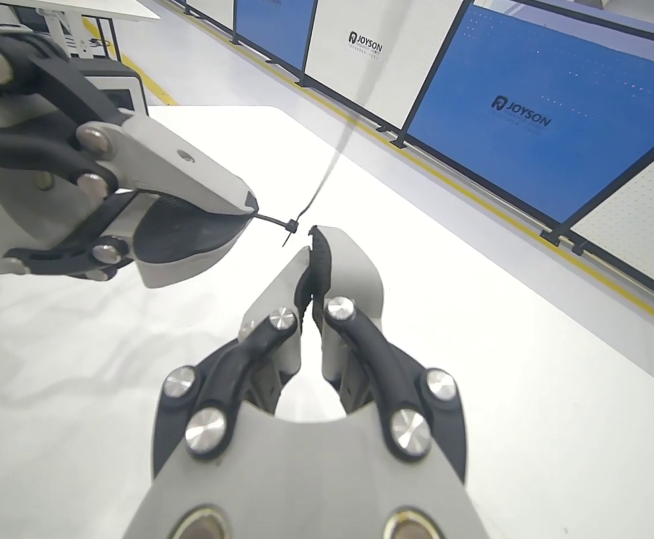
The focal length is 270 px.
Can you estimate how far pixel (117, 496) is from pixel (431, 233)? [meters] 0.45 meters
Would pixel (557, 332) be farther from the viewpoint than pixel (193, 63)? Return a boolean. false
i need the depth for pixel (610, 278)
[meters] 1.59 meters
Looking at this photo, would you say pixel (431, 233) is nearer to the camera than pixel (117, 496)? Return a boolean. false
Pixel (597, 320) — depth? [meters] 1.36 meters
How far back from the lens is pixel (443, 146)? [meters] 2.07 meters
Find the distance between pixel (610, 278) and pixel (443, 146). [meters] 1.42 meters
